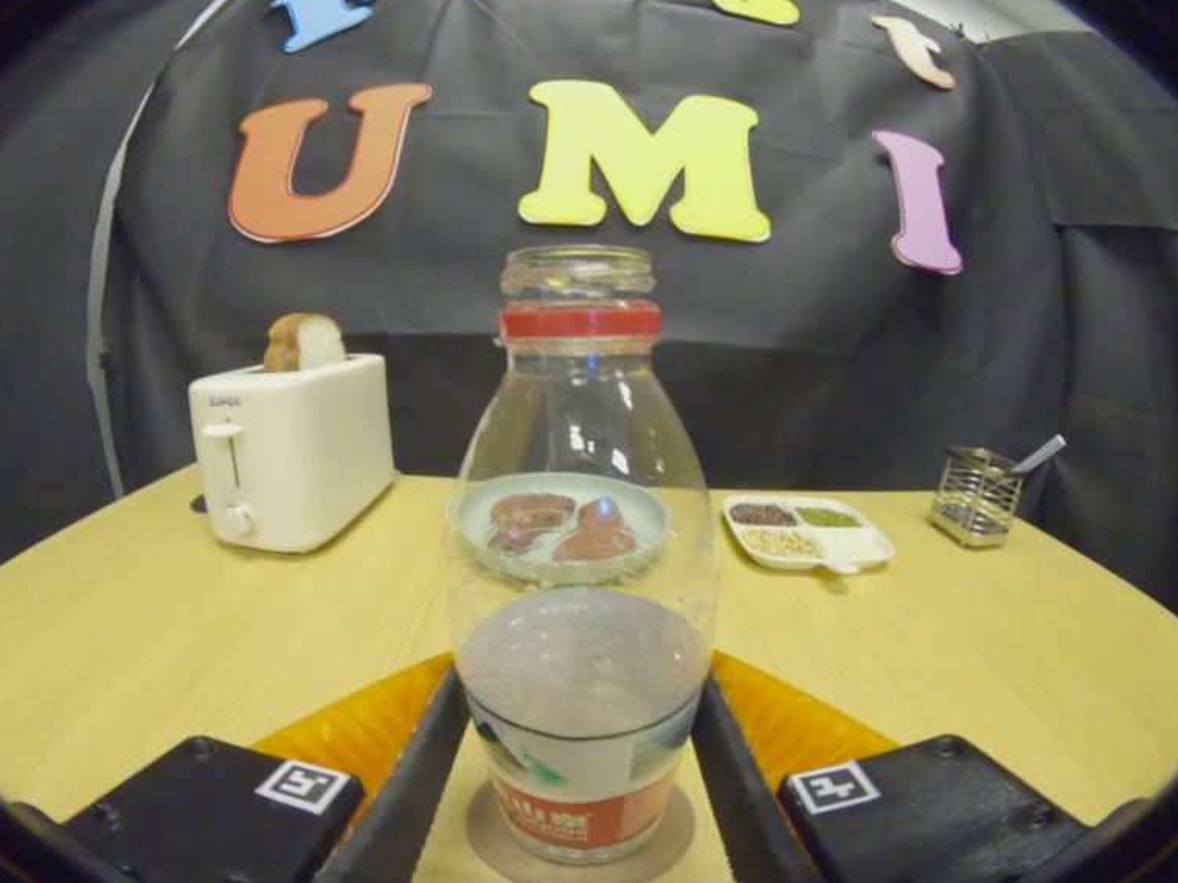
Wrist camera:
In camera depth, does carrying the small plate at [647, 519] to the white toaster take it farther from the lens or closer to the lens?
(a) farther (b) closer
Answer:
(a) farther
The bottle is where the white toaster needs to go. Does it have to move closer to the camera or farther from the camera?
(a) closer (b) farther
Answer:
(a) closer
What horizontal direction, left or right, takes the small plate at [647, 519] to the white toaster in this picture?
(a) right (b) left
Answer:
(b) left
Seen from the wrist camera, is moving the white toaster toward the bottle a move to the right or to the left?
(a) right (b) left
Answer:
(a) right
The bottle won't move. To reach it, does the white toaster go up or down in the image?
(a) up (b) down
Answer:
(b) down
